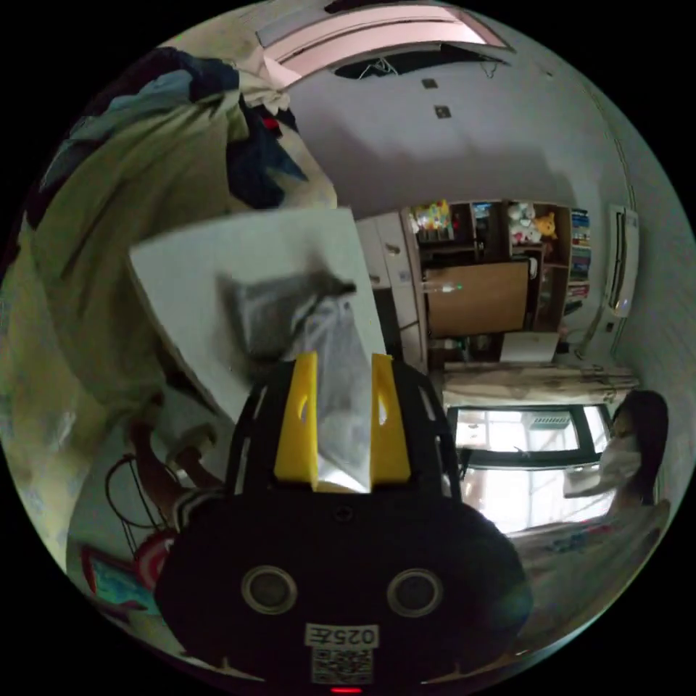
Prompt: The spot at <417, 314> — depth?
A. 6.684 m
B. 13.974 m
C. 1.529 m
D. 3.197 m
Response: C. 1.529 m

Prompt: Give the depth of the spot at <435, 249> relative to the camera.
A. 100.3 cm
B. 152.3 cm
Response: B. 152.3 cm

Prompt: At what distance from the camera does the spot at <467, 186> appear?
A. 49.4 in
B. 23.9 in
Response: A. 49.4 in

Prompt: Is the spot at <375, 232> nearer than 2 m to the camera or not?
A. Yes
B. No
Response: A. Yes

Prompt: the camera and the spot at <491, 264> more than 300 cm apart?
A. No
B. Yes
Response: A. No

